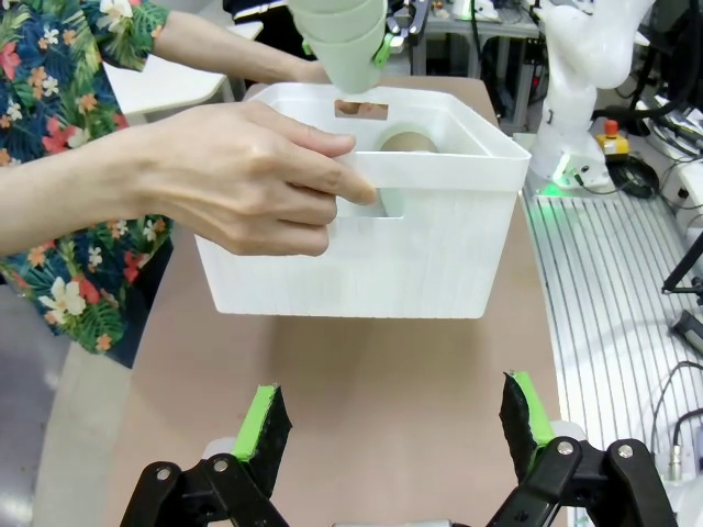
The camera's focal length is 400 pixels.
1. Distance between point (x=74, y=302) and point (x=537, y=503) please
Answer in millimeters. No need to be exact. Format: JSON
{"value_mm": 633}
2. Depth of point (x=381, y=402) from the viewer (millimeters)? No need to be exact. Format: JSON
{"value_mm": 475}
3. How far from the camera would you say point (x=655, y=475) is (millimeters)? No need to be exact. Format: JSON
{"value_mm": 65}
